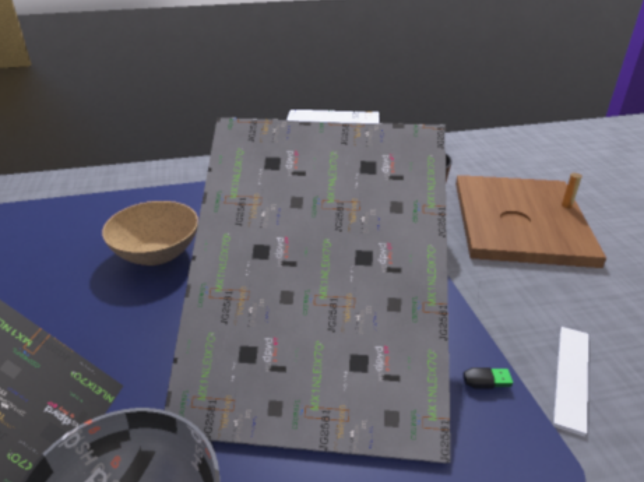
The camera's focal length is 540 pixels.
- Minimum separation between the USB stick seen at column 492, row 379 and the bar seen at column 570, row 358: 1 inch
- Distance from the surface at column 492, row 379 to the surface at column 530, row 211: 9 inches
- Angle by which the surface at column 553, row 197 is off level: 1 deg
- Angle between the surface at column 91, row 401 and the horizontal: 40 deg
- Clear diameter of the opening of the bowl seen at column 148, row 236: 3 inches
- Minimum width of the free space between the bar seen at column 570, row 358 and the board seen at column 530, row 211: 3 inches
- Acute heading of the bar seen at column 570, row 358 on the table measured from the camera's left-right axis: 67 deg
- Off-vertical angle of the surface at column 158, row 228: 46 deg
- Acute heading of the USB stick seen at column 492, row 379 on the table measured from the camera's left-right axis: 1 deg
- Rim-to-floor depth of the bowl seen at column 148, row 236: 1 inch
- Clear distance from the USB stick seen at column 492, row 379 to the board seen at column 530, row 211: 5 inches
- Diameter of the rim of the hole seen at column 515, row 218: 1 inch
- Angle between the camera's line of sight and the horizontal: 35 deg
